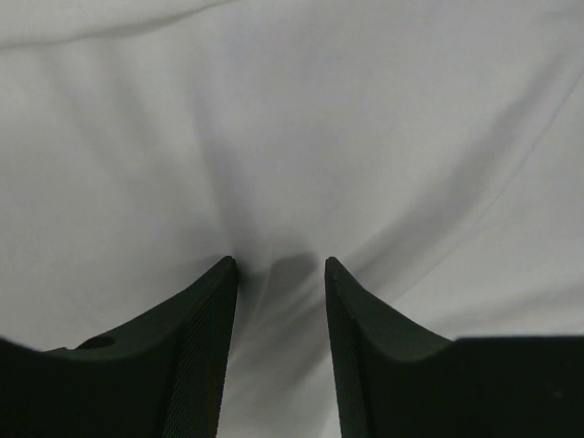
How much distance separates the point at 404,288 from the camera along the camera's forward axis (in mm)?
174

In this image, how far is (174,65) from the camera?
0.133m

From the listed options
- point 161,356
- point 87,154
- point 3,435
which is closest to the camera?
point 3,435

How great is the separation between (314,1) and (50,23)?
0.084m

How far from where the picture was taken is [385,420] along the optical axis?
58 mm

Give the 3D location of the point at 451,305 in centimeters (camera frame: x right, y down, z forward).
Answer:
(7.2, 3.9, 18.2)

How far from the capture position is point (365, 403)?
6.2 cm

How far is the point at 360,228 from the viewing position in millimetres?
162

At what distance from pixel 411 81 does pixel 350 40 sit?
0.028 meters

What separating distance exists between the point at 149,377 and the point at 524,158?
0.171 metres

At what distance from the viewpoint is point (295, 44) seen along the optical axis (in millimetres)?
139

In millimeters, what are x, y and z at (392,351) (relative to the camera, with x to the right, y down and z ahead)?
(16, 21, 65)

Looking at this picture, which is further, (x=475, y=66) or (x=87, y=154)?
(x=475, y=66)

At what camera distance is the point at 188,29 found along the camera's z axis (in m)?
0.131

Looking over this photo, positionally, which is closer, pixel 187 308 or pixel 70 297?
pixel 187 308

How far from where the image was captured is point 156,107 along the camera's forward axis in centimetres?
13.5

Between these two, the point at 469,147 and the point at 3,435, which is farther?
the point at 469,147

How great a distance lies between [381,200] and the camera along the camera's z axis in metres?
0.161

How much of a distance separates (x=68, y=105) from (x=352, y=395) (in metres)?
0.120

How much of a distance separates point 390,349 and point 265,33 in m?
0.112

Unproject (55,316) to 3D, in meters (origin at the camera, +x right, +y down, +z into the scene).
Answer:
(-0.085, 0.035, 0.145)

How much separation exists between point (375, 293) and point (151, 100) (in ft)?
0.375

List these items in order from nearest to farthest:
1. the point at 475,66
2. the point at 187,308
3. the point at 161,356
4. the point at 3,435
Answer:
the point at 3,435
the point at 161,356
the point at 187,308
the point at 475,66
